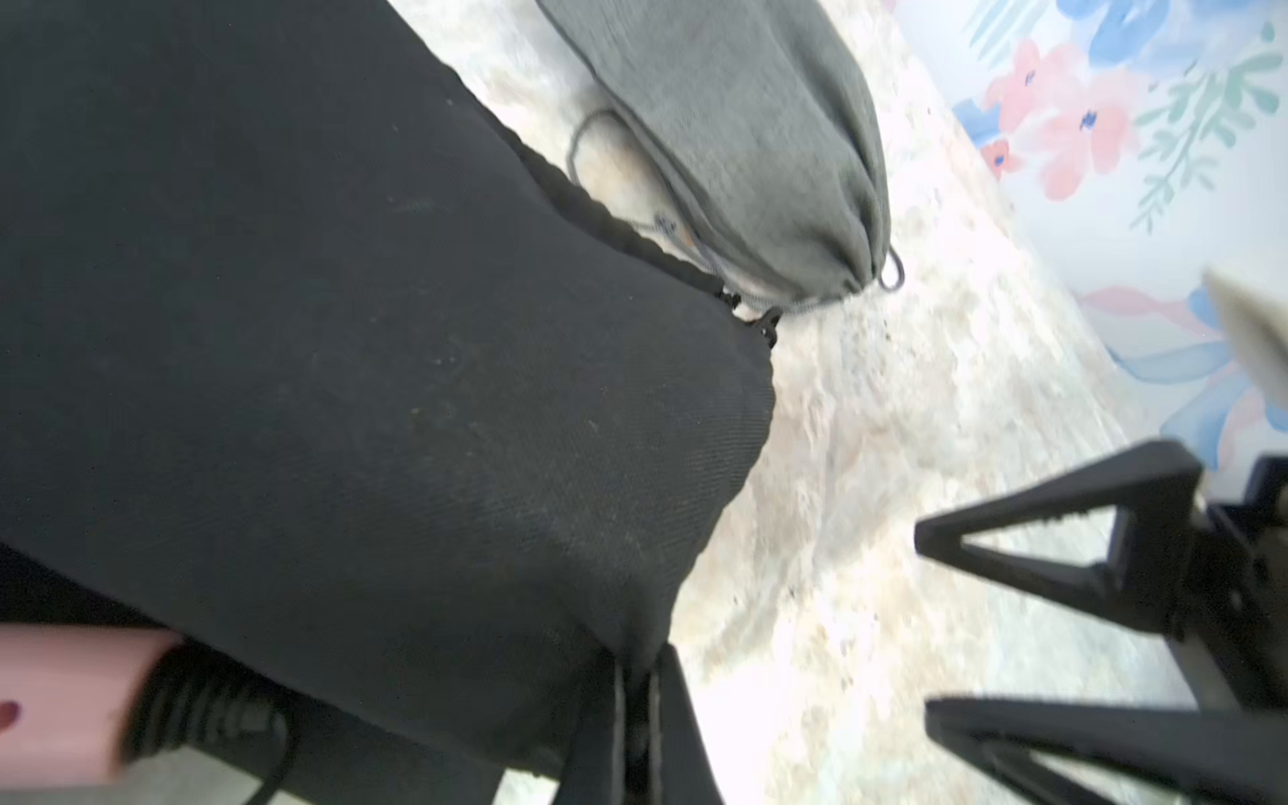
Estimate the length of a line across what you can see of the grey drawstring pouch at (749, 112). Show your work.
Actual size ≈ 12.3 cm
Opposite edges: (661, 171), (846, 48)
Size in the image = √((846 - 661)² + (171 - 48)²) = 222 px
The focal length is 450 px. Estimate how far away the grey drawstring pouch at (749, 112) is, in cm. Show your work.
Distance from the camera = focal length × actual size / size in the image = 450 × 12.3 / 222 = 24.9 cm
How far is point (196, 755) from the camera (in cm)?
12.9
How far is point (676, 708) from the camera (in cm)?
7.3
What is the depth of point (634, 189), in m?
0.258
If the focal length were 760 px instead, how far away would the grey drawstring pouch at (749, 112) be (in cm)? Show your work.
Distance from the camera = focal length × actual size / size in the image = 760 × 12.3 / 222 = 42.1 cm
